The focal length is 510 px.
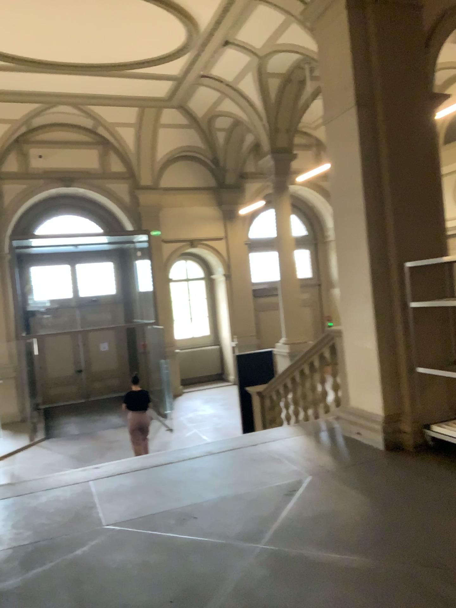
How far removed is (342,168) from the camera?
4.80 meters

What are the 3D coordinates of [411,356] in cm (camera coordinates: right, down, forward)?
(166, 49, 468)

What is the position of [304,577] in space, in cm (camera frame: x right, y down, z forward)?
(39, 143, 268)

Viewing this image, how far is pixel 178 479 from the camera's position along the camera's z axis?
4.25 m

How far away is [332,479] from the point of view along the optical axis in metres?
3.96

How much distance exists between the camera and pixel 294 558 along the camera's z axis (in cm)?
287

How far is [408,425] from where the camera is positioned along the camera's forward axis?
4.66m

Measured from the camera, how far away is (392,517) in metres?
3.26

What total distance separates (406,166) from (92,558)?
13.0 feet

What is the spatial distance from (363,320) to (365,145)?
5.40ft

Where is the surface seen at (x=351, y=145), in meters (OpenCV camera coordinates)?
(1.13, -1.45, 4.73)

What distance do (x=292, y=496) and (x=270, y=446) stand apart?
121cm

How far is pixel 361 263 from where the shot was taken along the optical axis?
487cm

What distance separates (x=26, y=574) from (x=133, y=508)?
0.92m

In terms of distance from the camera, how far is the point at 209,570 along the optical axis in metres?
2.82

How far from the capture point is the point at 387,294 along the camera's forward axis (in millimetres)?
4656

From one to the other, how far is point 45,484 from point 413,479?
303cm
